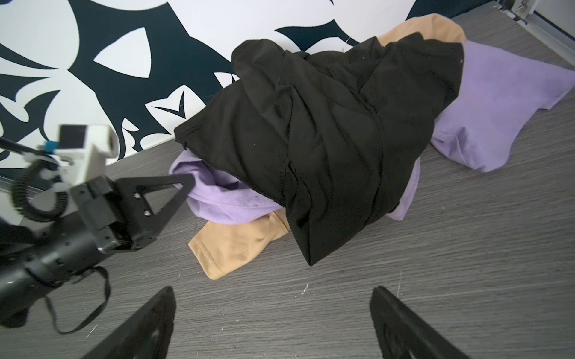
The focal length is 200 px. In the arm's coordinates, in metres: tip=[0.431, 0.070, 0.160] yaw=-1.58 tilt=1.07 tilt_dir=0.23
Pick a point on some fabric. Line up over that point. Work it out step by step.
Fabric: at (510, 85)
Where the gripper would land: (329, 303)
Offset right in the picture ≈ 0.224 m
Offset up in the picture ≈ 0.187 m
Picture right, in the arm's axes = (cos(yaw), sin(yaw)) = (cos(-1.58), sin(-1.58)) = (-0.009, -1.000)
Picture up, in the arm's axes = (-sin(yaw), cos(yaw)) = (1.000, -0.009)
Move = offset right × picture right + offset up × picture up = 0.224 × (-0.009, -1.000) + 0.187 × (1.000, -0.009) = (0.185, -0.226) m
New position = tip + move = (0.431, 0.070) + (0.185, -0.226) = (0.616, -0.156) m
Distance to move = √(0.185² + (-0.226)²) = 0.292 m
Lined up already (within 0.02 m)? 0.292 ≥ 0.02, so no
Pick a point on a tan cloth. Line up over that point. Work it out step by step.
Tan cloth: at (434, 25)
Where the gripper would land: (329, 303)
Offset right in the picture ≈ 0.186 m
Offset up in the picture ≈ 0.289 m
Picture right, in the arm's axes = (cos(yaw), sin(yaw)) = (cos(-1.58), sin(-1.58)) = (-0.009, -1.000)
Picture up, in the arm's axes = (-sin(yaw), cos(yaw)) = (1.000, -0.009)
Move = offset right × picture right + offset up × picture up = 0.186 × (-0.009, -1.000) + 0.289 × (1.000, -0.009) = (0.287, -0.189) m
New position = tip + move = (0.431, 0.070) + (0.287, -0.189) = (0.718, -0.119) m
Distance to move = √(0.287² + (-0.189)²) = 0.344 m
Lined up already (within 0.02 m)? 0.344 ≥ 0.02, so no
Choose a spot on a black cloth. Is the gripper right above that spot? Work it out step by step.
Black cloth: at (320, 126)
Where the gripper would land: (329, 303)
Offset right in the picture ≈ 0.028 m (measured in the arm's xy plane; from this camera angle, the point appears left of the landing spot)
Offset up in the picture ≈ 0.145 m
Picture right, in the arm's axes = (cos(yaw), sin(yaw)) = (cos(-1.58), sin(-1.58)) = (-0.009, -1.000)
Picture up, in the arm's axes = (-sin(yaw), cos(yaw)) = (1.000, -0.009)
Move = offset right × picture right + offset up × picture up = 0.028 × (-0.009, -1.000) + 0.145 × (1.000, -0.009) = (0.145, -0.029) m
New position = tip + move = (0.431, 0.070) + (0.145, -0.029) = (0.576, 0.041) m
Distance to move = √(0.145² + (-0.029)²) = 0.148 m
Lined up (within 0.02 m)? 0.148 ≥ 0.02, so no
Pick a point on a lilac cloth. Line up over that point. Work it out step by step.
Lilac cloth: at (222, 201)
Where the gripper would land: (329, 303)
Offset right in the picture ≈ -0.100 m
Offset up in the picture ≈ 0.101 m
Picture right, in the arm's axes = (cos(yaw), sin(yaw)) = (cos(-1.58), sin(-1.58)) = (-0.009, -1.000)
Picture up, in the arm's axes = (-sin(yaw), cos(yaw)) = (1.000, -0.009)
Move = offset right × picture right + offset up × picture up = -0.100 × (-0.009, -1.000) + 0.101 × (1.000, -0.009) = (0.102, 0.099) m
New position = tip + move = (0.431, 0.070) + (0.102, 0.099) = (0.533, 0.169) m
Distance to move = √(0.102² + 0.099²) = 0.142 m
Lined up already (within 0.02 m)? 0.142 ≥ 0.02, so no
